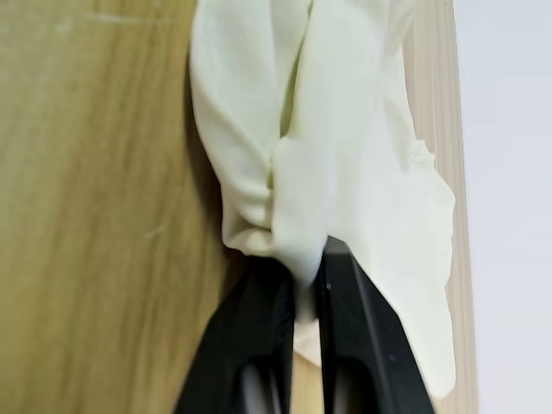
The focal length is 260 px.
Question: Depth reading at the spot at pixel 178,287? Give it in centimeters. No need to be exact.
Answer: Approx. 7 centimeters

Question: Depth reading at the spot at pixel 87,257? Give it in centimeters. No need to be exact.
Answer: Approx. 6 centimeters

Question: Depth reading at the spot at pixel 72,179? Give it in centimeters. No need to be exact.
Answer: Approx. 6 centimeters

